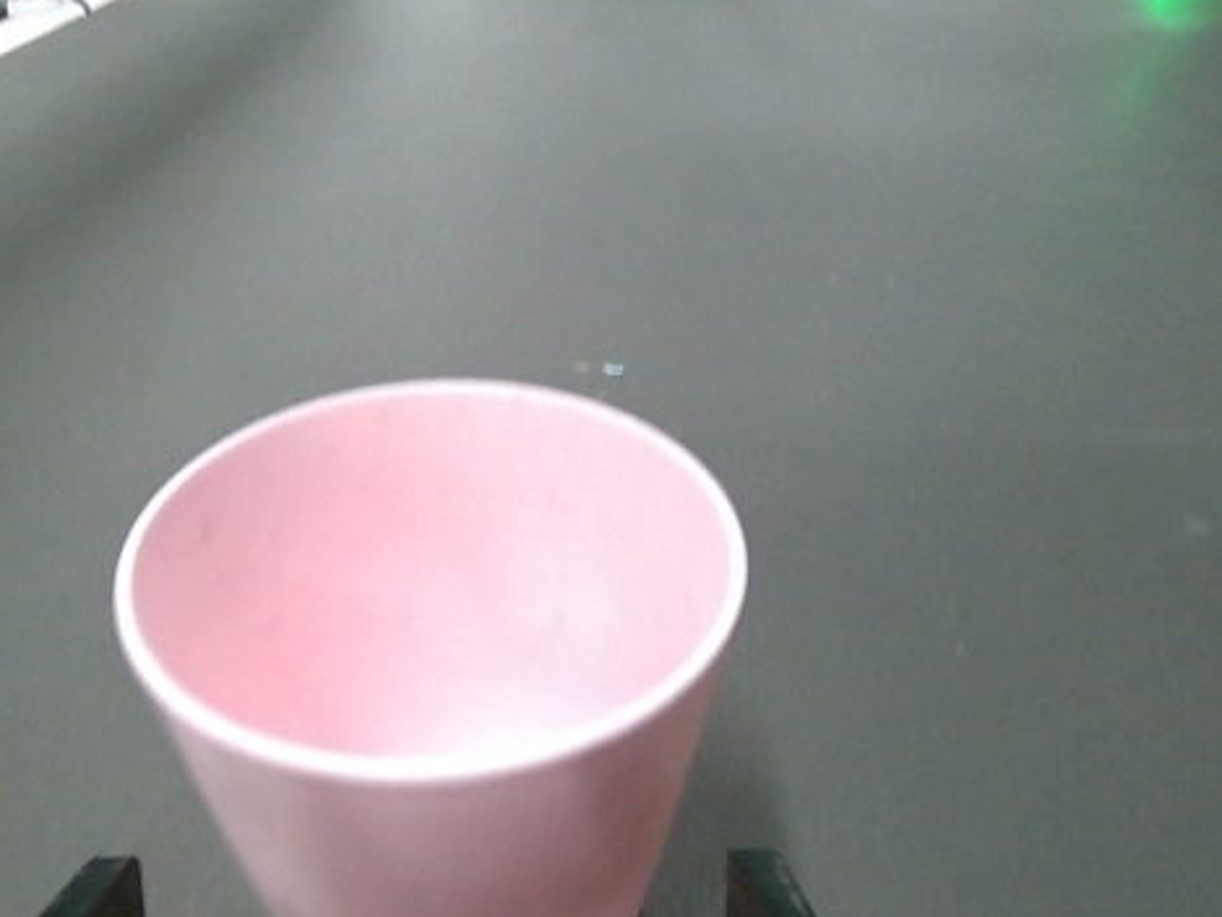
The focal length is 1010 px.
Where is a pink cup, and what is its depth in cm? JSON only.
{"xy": [433, 702], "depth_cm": 18.2}
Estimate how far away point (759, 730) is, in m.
0.202
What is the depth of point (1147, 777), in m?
0.190
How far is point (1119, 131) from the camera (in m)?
0.518
